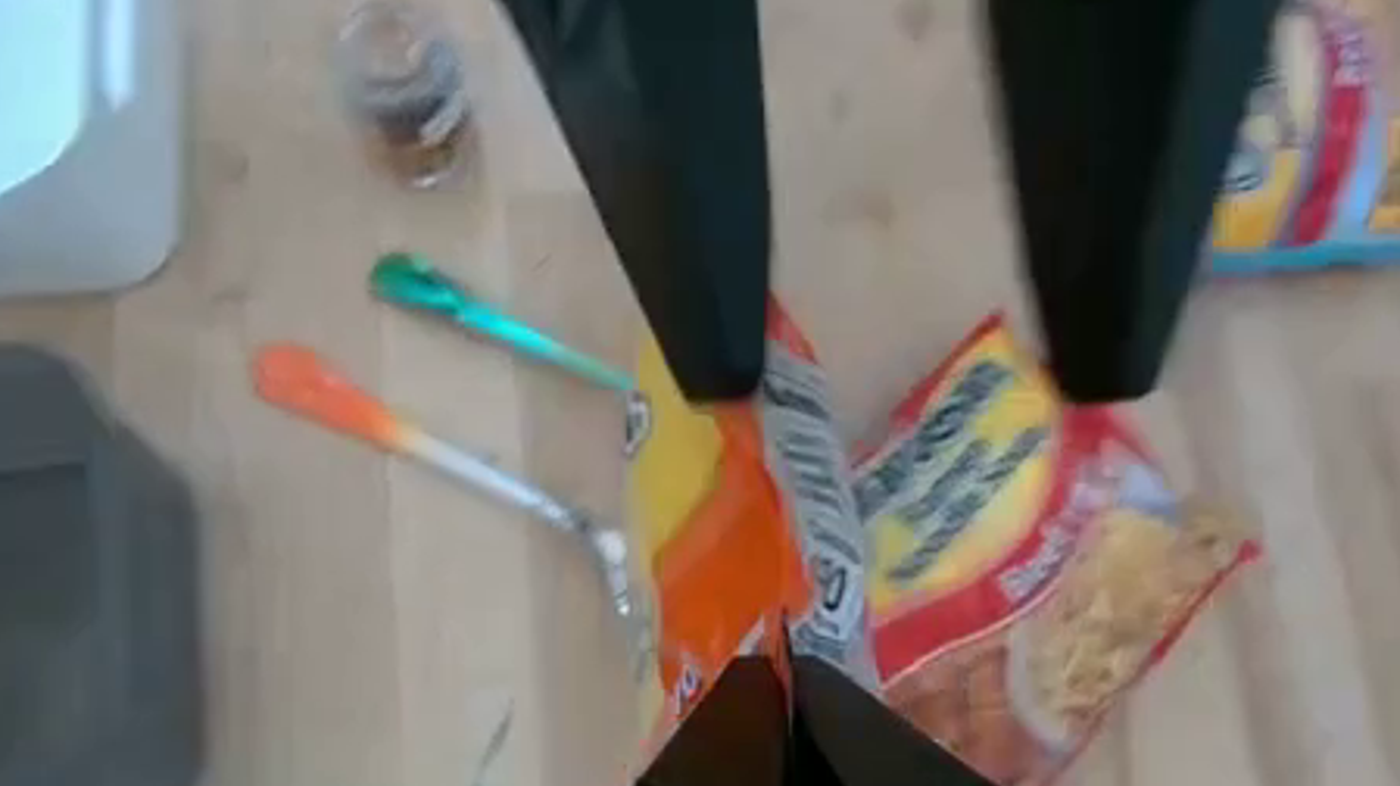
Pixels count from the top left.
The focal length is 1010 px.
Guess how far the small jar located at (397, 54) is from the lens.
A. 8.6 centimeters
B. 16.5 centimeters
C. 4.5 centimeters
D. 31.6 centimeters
D
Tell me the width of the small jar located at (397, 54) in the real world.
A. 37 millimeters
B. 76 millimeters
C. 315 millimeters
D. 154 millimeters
A
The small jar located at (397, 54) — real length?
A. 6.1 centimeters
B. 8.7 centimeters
A
